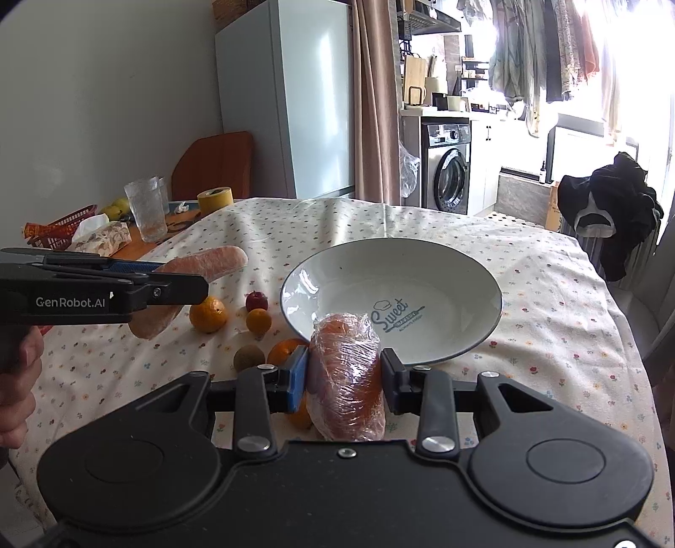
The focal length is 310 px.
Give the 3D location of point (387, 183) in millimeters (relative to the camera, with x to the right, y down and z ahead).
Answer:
(191, -437, 1400)

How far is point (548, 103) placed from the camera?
1.454m

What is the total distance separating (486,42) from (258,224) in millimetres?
2833

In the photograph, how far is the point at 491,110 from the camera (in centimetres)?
221.5

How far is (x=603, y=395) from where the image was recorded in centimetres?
18.6

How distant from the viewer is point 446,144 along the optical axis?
173.7cm

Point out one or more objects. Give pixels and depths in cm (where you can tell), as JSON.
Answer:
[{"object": "small red apple", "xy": [256, 300], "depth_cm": 31.8}, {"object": "small orange fruit", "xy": [258, 321], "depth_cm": 29.0}, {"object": "floral cloth", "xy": [549, 337], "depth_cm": 25.5}, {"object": "empty plate", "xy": [464, 270], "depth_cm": 31.8}, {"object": "kiwi", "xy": [249, 358]}, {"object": "yellow tape roll", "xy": [214, 199], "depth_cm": 62.3}]

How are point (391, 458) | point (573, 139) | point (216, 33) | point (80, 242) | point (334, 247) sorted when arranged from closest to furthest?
1. point (391, 458)
2. point (334, 247)
3. point (80, 242)
4. point (216, 33)
5. point (573, 139)

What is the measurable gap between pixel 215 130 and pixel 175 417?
1.574 metres

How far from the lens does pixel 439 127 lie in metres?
1.652

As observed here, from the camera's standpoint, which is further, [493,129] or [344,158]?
[493,129]

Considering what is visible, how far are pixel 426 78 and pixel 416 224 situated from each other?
1.763m

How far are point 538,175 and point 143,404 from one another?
9.703ft

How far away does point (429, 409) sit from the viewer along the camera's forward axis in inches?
2.79

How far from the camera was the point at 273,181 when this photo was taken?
1186 mm

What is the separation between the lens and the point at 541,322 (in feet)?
0.903

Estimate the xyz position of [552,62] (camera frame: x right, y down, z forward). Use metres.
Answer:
(1.258, -1.318, 1.260)

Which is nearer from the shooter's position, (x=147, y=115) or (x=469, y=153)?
(x=147, y=115)
